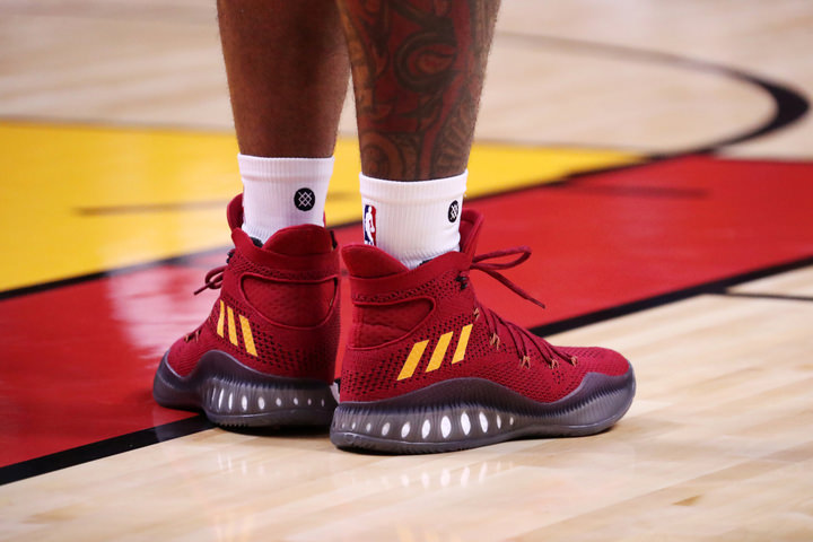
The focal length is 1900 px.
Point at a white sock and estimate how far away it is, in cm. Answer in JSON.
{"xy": [413, 216], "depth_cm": 185.8}
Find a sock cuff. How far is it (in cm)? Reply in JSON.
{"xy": [412, 190], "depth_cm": 185.1}
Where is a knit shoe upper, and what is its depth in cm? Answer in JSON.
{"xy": [460, 357], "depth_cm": 188.6}
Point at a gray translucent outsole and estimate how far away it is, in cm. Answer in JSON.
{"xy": [478, 414], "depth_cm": 189.1}
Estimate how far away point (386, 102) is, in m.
1.831
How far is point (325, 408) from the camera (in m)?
1.947
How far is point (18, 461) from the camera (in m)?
1.866
